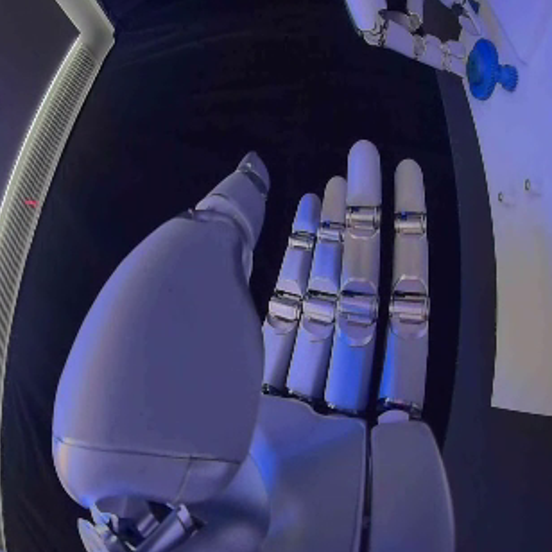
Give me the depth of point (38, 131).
about 70.8 cm
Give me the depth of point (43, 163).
about 76.1 cm
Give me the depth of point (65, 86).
about 77.4 cm
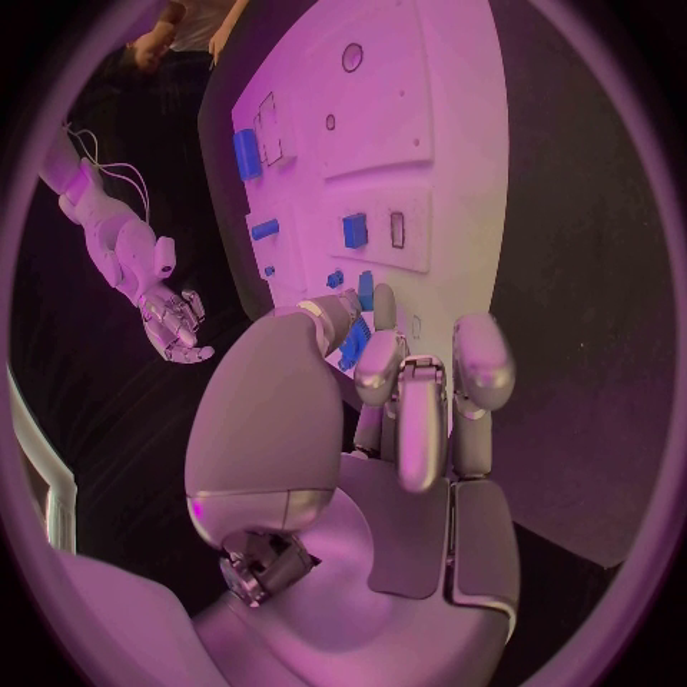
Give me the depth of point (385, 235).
about 15.0 cm
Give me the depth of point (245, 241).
about 40.6 cm
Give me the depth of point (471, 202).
about 9.9 cm
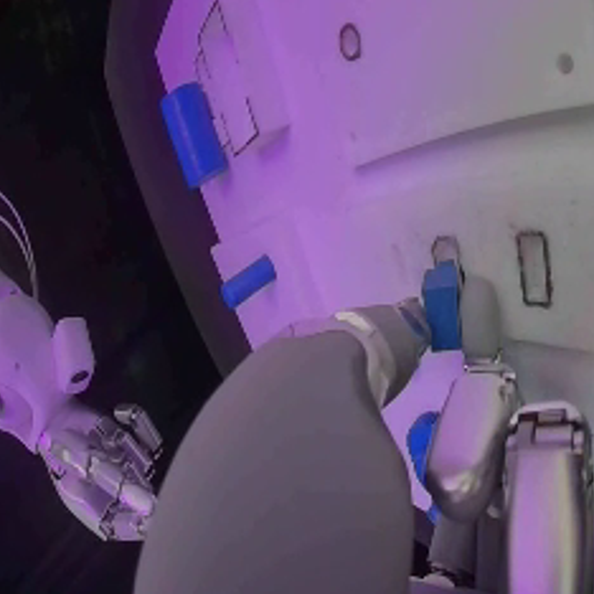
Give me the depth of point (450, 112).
about 10.6 cm
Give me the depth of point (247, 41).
about 18.2 cm
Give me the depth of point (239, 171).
about 26.9 cm
